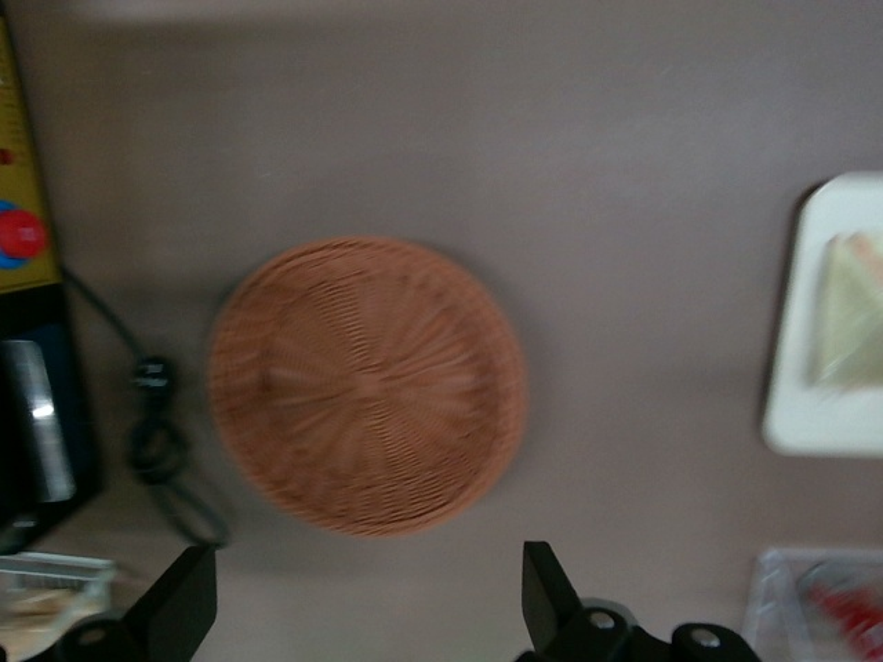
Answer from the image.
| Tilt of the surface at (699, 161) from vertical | 90 degrees |
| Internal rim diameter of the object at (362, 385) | 10.9 in |
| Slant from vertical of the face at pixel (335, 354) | 89 degrees |
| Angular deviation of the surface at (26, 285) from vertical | 2 degrees |
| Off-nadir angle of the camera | 14 degrees |
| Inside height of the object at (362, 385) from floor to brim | 1.6 in |
